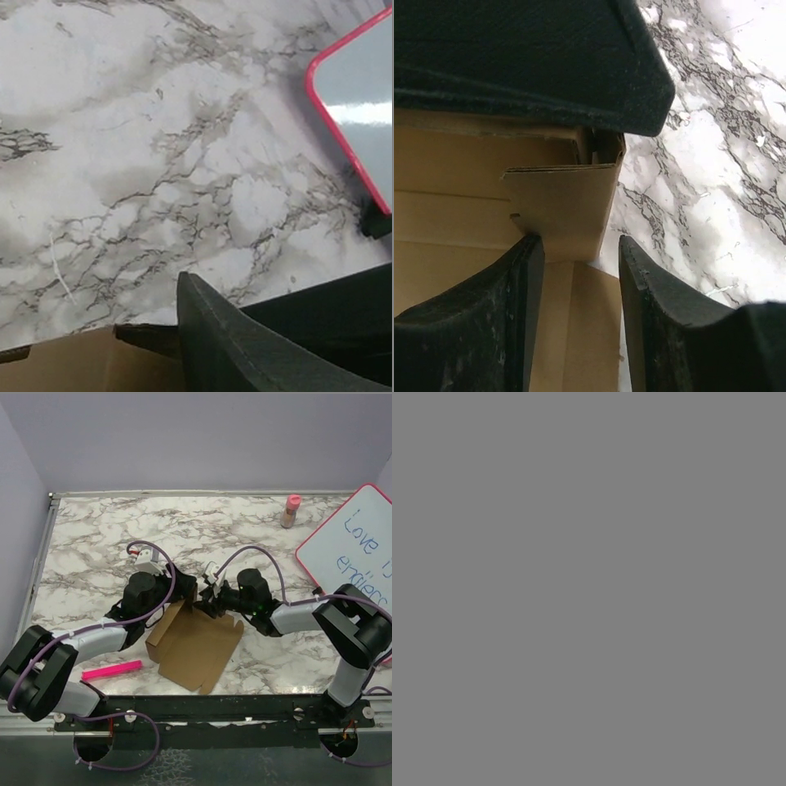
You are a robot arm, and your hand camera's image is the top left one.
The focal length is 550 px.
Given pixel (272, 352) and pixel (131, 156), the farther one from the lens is pixel (131, 156).
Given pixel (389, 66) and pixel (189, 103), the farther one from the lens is pixel (389, 66).
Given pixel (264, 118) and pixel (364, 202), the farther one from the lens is pixel (364, 202).
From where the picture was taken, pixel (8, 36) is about 30 cm away.
